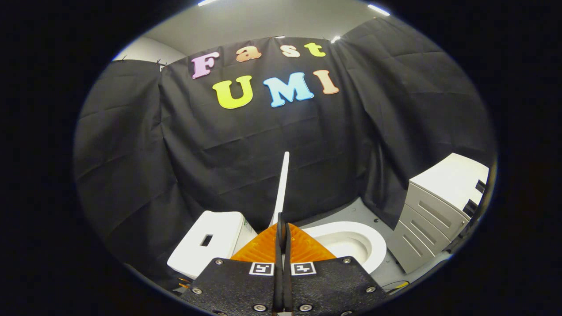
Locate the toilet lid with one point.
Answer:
(282, 189)

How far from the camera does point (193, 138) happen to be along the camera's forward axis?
951 mm

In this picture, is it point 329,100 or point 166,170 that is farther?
point 329,100

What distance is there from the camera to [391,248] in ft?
1.682

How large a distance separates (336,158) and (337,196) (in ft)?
1.365

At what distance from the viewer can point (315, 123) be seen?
1126mm

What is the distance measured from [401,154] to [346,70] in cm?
101.4

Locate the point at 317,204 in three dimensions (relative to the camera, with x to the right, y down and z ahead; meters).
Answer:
(0.321, 0.473, 1.200)

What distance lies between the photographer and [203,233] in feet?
1.216

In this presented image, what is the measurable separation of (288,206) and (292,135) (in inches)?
25.99

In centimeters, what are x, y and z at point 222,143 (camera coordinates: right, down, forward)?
(-43.7, -12.7, 101.2)

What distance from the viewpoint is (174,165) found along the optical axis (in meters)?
0.875

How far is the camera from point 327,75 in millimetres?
1089

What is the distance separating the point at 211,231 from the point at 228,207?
0.711 meters

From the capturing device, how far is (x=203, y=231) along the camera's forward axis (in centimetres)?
38.3

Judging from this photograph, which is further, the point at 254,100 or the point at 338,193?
the point at 338,193

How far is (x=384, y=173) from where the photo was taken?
999 millimetres

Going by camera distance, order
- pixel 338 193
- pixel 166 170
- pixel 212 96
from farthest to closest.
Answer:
pixel 338 193 → pixel 212 96 → pixel 166 170
